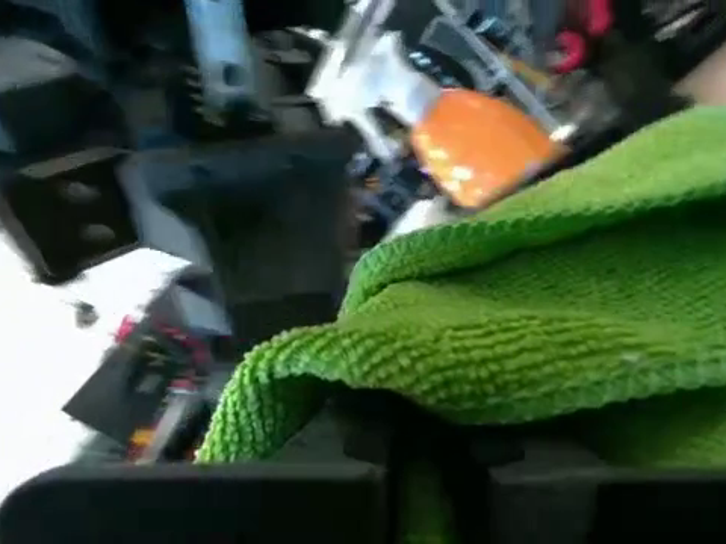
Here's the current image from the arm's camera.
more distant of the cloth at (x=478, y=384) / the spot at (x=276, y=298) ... The spot at (x=276, y=298)
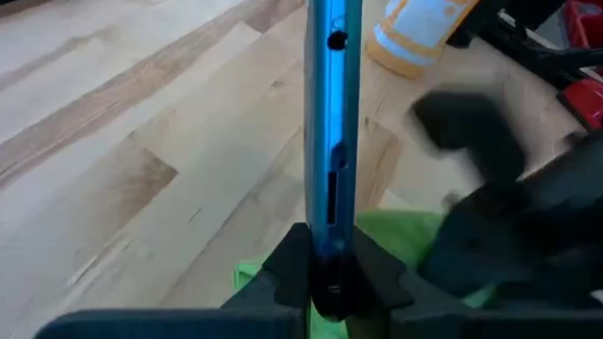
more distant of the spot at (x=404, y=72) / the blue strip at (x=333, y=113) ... The spot at (x=404, y=72)
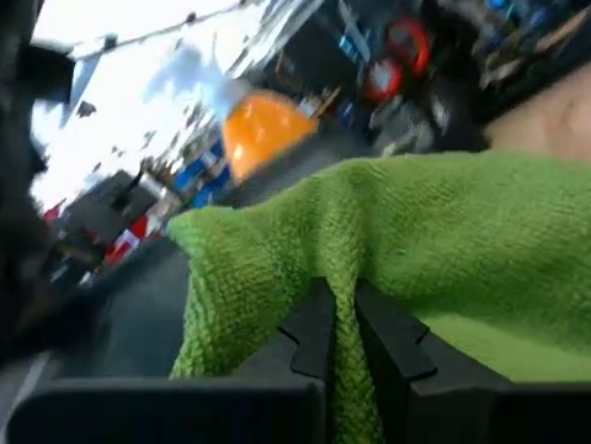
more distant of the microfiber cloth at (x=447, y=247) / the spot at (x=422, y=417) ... The microfiber cloth at (x=447, y=247)
